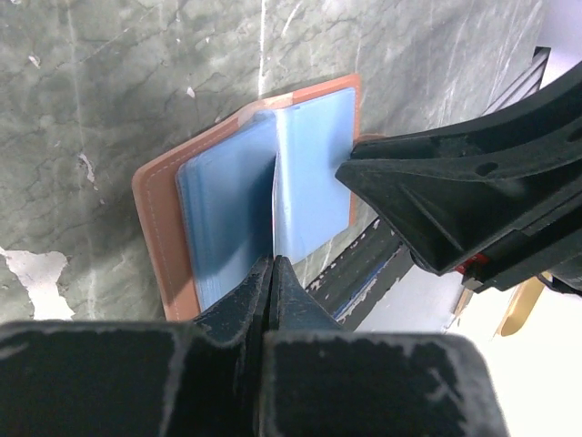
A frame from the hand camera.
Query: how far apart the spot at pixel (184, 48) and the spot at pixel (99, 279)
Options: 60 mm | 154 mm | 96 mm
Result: 96 mm
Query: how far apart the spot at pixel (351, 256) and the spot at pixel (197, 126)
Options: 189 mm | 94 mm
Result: 189 mm
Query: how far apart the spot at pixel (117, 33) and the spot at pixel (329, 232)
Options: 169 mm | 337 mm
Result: 169 mm
